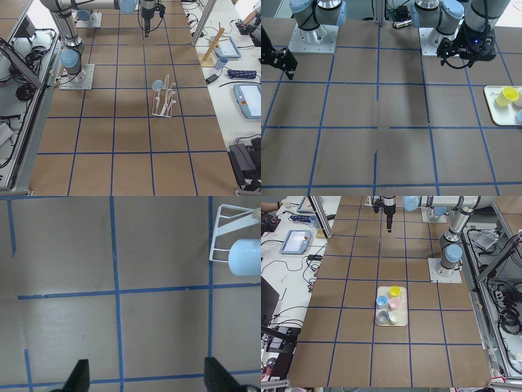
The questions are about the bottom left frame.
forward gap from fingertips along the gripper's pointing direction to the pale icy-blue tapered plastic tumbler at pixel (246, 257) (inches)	8.2
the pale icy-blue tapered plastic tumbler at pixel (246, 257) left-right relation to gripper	right
